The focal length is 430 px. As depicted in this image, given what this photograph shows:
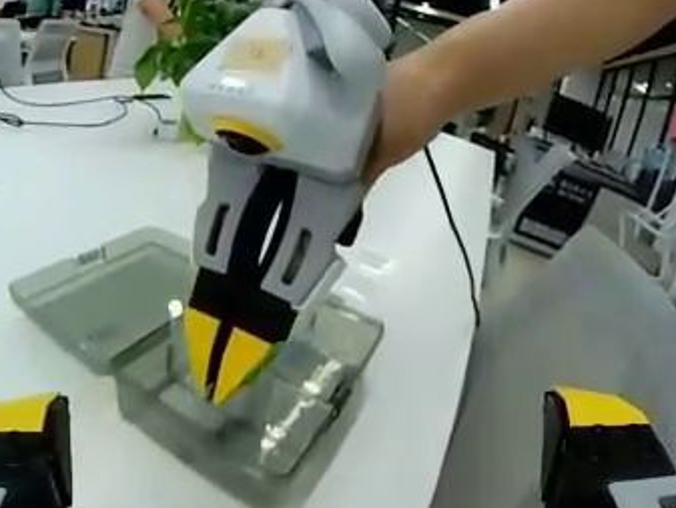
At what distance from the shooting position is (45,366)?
0.23 meters

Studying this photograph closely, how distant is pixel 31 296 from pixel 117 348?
8.1cm

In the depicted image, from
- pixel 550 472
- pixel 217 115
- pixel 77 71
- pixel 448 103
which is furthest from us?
pixel 77 71

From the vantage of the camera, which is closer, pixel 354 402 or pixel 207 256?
pixel 207 256

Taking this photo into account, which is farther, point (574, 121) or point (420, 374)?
point (574, 121)

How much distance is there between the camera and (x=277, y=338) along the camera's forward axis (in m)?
0.19

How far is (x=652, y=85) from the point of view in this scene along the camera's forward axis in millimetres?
3950

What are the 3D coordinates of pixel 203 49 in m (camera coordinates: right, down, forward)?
(-0.222, -0.341, 0.622)

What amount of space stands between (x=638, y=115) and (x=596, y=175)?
8.884 ft

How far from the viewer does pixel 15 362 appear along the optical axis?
0.711 ft

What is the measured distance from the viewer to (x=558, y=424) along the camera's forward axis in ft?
0.30

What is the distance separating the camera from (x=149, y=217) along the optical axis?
443mm

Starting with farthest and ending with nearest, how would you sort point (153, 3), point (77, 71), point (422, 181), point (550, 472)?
point (77, 71)
point (153, 3)
point (422, 181)
point (550, 472)

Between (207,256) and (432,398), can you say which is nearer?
(207,256)

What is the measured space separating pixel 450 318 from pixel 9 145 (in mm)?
675

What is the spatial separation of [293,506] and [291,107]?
0.675ft

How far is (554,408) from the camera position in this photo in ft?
0.32

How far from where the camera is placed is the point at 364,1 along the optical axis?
0.411 feet

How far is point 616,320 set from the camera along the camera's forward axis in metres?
0.26

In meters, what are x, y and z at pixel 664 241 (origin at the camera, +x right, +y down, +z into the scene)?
(1.900, -0.012, 1.910)

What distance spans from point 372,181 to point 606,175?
3.05 metres

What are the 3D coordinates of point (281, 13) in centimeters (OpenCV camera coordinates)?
(-2.0, -8.9, 13.9)

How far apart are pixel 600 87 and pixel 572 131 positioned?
2.62m
